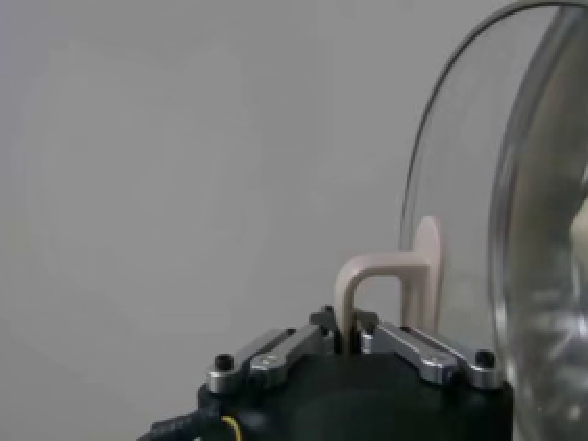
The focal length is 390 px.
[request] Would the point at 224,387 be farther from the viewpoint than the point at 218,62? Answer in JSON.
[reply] {"value": false}
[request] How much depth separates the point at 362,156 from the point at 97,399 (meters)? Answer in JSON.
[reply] {"value_m": 0.076}
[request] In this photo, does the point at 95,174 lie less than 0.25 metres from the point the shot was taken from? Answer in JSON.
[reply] {"value": false}
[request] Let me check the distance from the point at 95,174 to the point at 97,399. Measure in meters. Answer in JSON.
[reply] {"value_m": 0.313}
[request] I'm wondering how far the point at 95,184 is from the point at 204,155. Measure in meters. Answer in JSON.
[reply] {"value_m": 0.158}
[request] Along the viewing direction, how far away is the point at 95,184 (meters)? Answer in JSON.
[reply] {"value_m": 0.547}
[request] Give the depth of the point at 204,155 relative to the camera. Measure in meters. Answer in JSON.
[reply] {"value_m": 0.517}
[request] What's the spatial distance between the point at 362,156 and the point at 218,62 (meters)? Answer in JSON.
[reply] {"value_m": 0.217}
